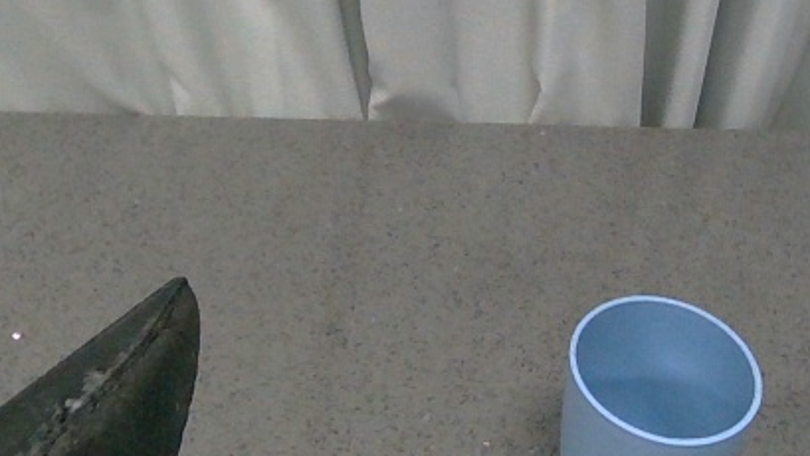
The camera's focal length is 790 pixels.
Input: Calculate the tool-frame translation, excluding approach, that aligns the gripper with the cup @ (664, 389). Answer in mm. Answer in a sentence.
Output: In the gripper's own frame, pointing the fingers straight at the cup @ (664, 389) calls for a shift of 92 millimetres to the right and 214 millimetres down.
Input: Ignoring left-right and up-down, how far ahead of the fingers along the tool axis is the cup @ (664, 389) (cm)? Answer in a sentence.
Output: For the fingertips to be even with the cup @ (664, 389), the arm must advance 19.3 centimetres.
